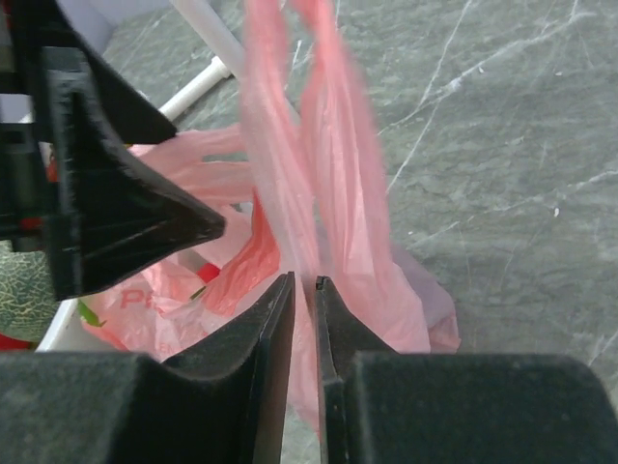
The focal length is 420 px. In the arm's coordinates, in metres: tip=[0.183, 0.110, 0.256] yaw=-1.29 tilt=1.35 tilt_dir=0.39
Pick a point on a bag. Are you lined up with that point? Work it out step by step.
Bag: at (347, 193)
Spot straight below the gripper: (442, 369)
Gap right in the picture ≈ 0.016 m (measured in the arm's xy plane; from this camera angle, the point appears left of the landing spot)
Gap up in the picture ≈ 0.034 m
Picture right, in the arm's axes = (cos(yaw), sin(yaw)) = (cos(-1.29), sin(-1.29)) = (0.277, -0.961)
Picture up, in the arm's axes = (-sin(yaw), cos(yaw)) = (0.961, 0.277)
Move = gap right * picture right + gap up * picture up = 0.016 * (0.277, -0.961) + 0.034 * (0.961, 0.277) = (0.037, -0.006) m
Goal = tip + move = (0.183, 0.110) + (0.037, -0.006) = (0.220, 0.104) m
Distance to move = sqrt(0.037^2 + (-0.006)^2) = 0.037 m
Lined up (within 0.02 m)? 0.037 >= 0.02, so no
